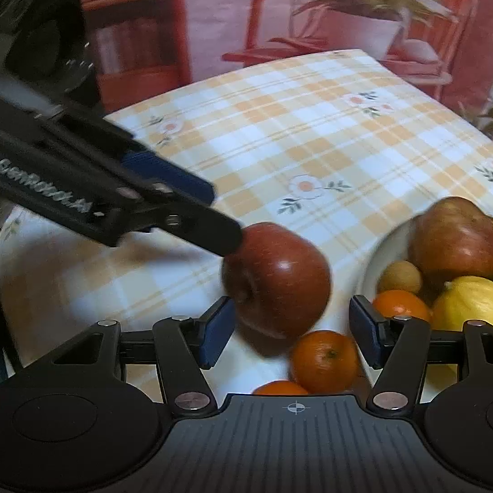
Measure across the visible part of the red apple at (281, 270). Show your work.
Physical size: about 5.8 cm
Edges: (250, 327), (300, 237)
Apparent size = sqrt((300 - 250)^2 + (327 - 237)^2) = 103 px
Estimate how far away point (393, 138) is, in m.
0.35
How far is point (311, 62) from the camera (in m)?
0.47
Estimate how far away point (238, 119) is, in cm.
35.3
